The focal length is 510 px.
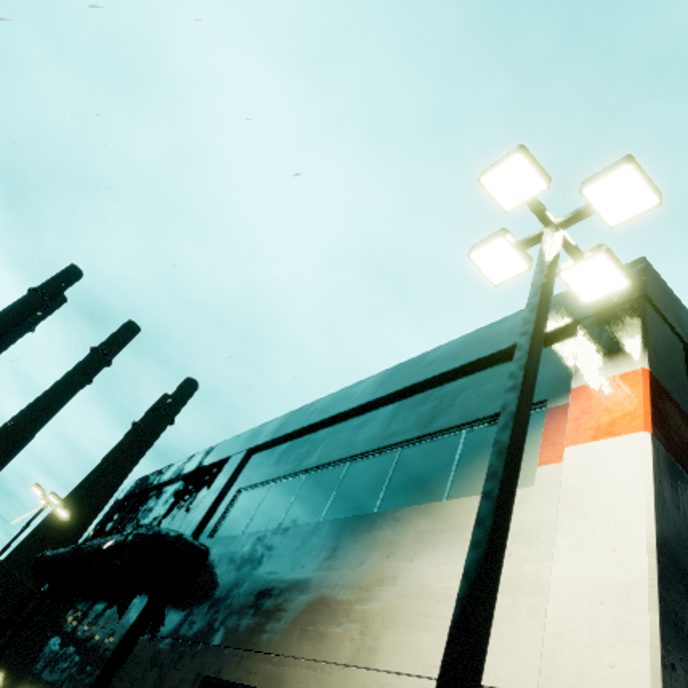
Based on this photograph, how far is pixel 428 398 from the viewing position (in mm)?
10213

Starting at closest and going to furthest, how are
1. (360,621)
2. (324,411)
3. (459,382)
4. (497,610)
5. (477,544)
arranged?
(477,544)
(497,610)
(360,621)
(459,382)
(324,411)

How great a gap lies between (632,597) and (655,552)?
462 mm

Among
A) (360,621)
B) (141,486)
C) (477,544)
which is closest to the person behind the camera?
(477,544)

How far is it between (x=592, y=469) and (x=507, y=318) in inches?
164

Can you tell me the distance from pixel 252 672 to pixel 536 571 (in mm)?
4650

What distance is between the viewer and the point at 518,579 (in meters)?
5.96

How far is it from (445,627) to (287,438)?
8.10 metres

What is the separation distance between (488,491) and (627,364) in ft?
11.8

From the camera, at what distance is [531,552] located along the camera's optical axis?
6087 mm

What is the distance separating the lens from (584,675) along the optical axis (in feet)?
15.2

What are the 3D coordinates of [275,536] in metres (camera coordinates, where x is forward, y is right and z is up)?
(10.59, -1.41, -3.75)

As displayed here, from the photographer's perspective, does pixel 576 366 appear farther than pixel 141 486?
No

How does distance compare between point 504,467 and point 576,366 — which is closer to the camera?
point 504,467

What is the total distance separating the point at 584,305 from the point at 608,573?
172 inches

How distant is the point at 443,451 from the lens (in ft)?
29.1

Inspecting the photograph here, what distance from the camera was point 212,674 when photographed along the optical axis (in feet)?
28.5

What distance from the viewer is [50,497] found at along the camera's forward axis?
2698 centimetres

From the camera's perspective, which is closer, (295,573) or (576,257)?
(576,257)

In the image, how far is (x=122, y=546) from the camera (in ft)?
42.2

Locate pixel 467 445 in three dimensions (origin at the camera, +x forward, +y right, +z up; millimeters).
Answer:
(8519, 1909, -1546)

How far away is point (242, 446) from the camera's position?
15.6 metres

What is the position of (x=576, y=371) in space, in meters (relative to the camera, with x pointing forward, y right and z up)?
(7.37, 3.14, -0.33)
